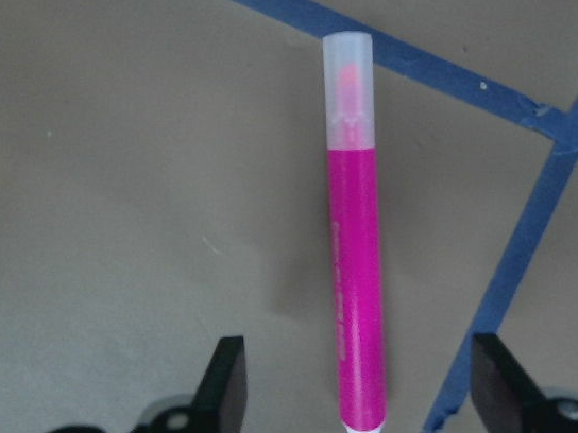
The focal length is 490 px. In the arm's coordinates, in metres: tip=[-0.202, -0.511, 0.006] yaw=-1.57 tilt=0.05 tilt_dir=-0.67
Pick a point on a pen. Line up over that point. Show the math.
Pen: pixel (346, 51)
Spot straight below the gripper: (355, 355)
Error right in the picture ≈ -0.001 m
Error up in the picture ≈ 0.098 m
Picture right, in the arm's axes = (cos(yaw), sin(yaw)) = (cos(-1.57), sin(-1.57)) = (0.001, -1.000)
Picture up, in the arm's axes = (-sin(yaw), cos(yaw)) = (1.000, 0.001)
Move = error right · picture right + error up · picture up = -0.001 · (0.001, -1.000) + 0.098 · (1.000, 0.001) = (0.098, 0.001) m
New position = tip + move = (-0.202, -0.511) + (0.098, 0.001) = (-0.104, -0.510) m
Length of the move = √(0.098² + 0.001²) = 0.098 m
Lined up before moving (within 0.02 m)? 0.098 ≥ 0.02, so no
